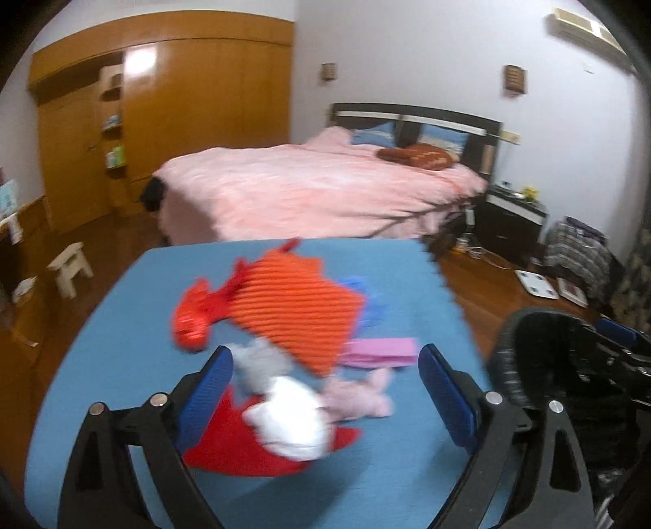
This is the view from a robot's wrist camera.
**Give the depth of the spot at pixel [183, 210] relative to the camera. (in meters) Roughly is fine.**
roughly 0.93 meters

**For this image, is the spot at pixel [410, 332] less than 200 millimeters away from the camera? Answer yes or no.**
no

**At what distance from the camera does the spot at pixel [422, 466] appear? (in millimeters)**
roughly 157 millimeters

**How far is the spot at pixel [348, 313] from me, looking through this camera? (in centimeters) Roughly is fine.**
roughly 25 centimeters

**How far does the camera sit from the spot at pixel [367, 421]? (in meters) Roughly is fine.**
roughly 0.20 meters

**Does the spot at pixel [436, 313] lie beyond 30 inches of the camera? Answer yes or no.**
no

